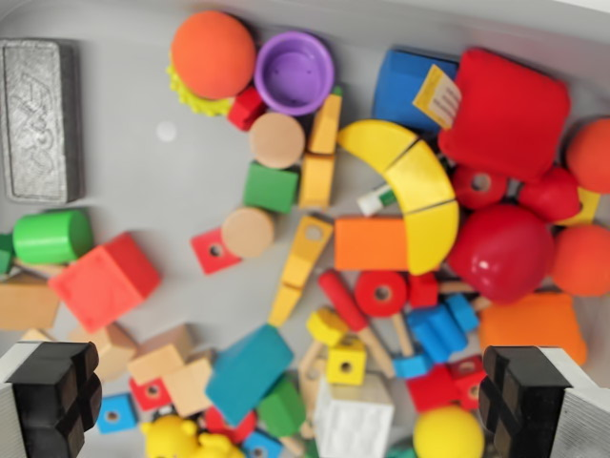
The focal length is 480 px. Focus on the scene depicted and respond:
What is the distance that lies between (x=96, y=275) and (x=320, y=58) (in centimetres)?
24.6

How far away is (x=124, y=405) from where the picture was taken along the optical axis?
0.46m

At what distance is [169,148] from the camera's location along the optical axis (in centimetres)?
41.7

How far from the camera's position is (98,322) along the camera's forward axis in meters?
0.40

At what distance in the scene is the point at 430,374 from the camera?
0.45 meters

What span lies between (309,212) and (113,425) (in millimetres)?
277

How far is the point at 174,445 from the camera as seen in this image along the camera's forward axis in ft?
1.44

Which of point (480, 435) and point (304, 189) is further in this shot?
point (480, 435)

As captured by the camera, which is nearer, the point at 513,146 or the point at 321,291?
the point at 513,146

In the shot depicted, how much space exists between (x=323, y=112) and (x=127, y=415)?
1.103 ft

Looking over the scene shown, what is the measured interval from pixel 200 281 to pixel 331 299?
0.397 feet

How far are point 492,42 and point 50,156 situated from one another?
345mm

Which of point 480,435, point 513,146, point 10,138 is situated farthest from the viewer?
point 480,435

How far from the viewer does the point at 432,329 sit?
0.42 metres

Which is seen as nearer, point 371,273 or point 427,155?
point 427,155

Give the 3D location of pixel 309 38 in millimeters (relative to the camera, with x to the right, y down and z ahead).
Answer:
(-2, -143, 363)

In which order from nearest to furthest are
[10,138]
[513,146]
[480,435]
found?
1. [513,146]
2. [10,138]
3. [480,435]

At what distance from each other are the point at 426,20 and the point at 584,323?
0.32m

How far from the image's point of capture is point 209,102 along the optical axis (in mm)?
397

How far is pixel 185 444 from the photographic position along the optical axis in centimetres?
44.4

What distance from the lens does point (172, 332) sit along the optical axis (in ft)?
1.44

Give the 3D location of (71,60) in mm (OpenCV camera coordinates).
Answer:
(-193, -135, 388)

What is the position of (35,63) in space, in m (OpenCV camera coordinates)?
(-0.212, -0.128, 0.373)
